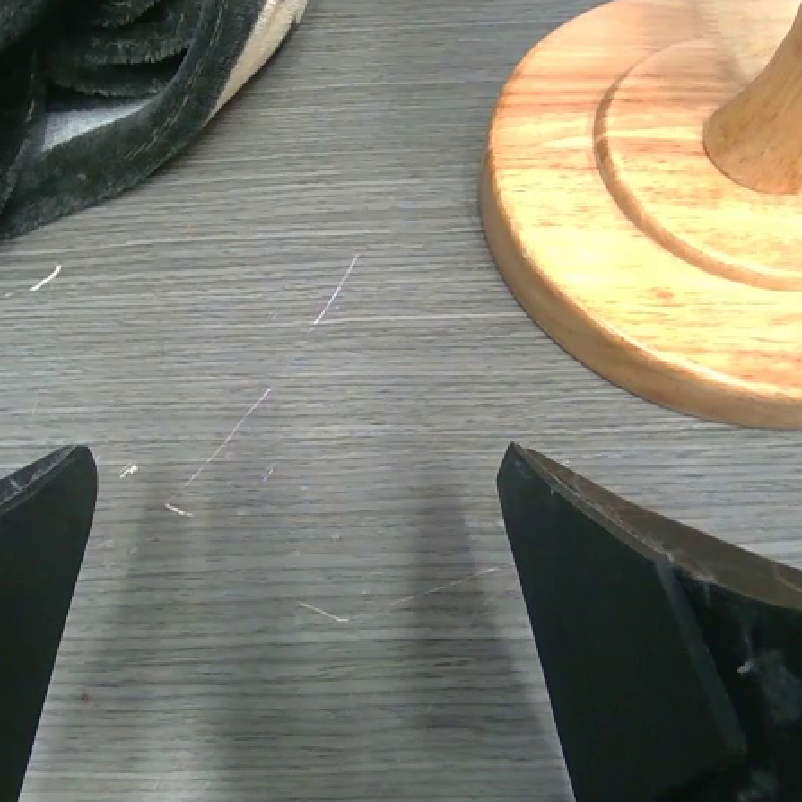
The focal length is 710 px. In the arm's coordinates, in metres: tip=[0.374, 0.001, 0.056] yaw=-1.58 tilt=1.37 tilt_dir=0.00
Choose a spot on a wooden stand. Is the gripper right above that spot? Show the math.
Wooden stand: at (691, 210)
Going straight down, the gripper lands at: (301, 523)
Gap right in the picture ≈ 0.107 m
Gap up in the picture ≈ 0.076 m
Picture right, in the arm's axes = (cos(yaw), sin(yaw)) = (cos(-1.58), sin(-1.58)) = (-0.009, -1.000)
Picture up, in the arm's axes = (-sin(yaw), cos(yaw)) = (1.000, -0.009)
Move = gap right * picture right + gap up * picture up = 0.107 * (-0.009, -1.000) + 0.076 * (1.000, -0.009) = (0.075, -0.108) m
Target = tip + move = (0.374, 0.001) + (0.075, -0.108) = (0.449, -0.107) m
Length of the move = sqrt(0.075^2 + (-0.108)^2) = 0.131 m
Lined up (within 0.02 m)? 0.131 >= 0.02, so no
